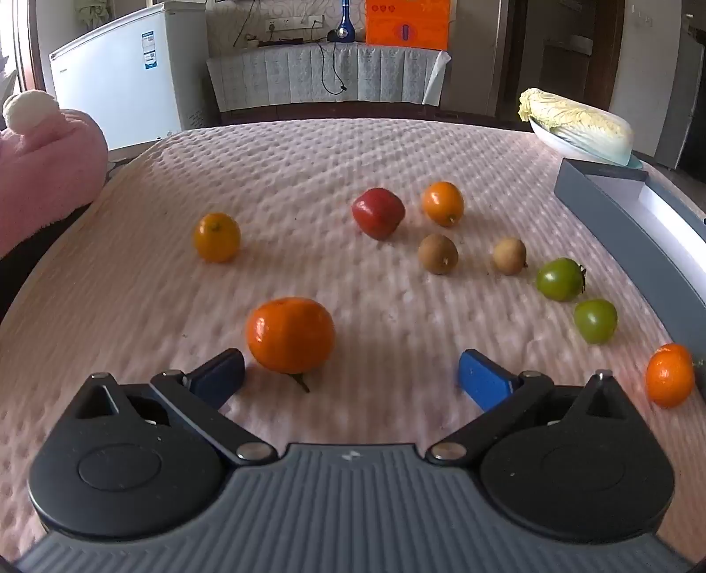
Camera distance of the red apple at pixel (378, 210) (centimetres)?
About 21.6 cm from the camera.
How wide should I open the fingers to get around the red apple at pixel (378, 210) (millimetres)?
33 mm, roughly.
